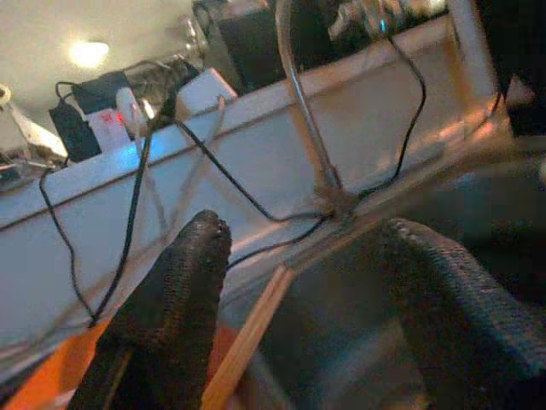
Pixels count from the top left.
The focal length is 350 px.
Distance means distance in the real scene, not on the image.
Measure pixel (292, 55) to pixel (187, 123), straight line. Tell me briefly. Best guess: 18 centimeters.
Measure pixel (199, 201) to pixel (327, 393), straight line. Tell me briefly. Best guess: 31 centimeters.
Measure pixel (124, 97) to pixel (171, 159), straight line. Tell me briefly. Best guess: 10 centimeters.
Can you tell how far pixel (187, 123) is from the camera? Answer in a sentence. That's 47 centimeters.
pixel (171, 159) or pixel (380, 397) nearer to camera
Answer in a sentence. Pretty sure it's pixel (380, 397).
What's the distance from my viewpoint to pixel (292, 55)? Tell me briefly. Maybe 48 centimeters.
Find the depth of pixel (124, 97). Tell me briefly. Close to 46 centimeters.
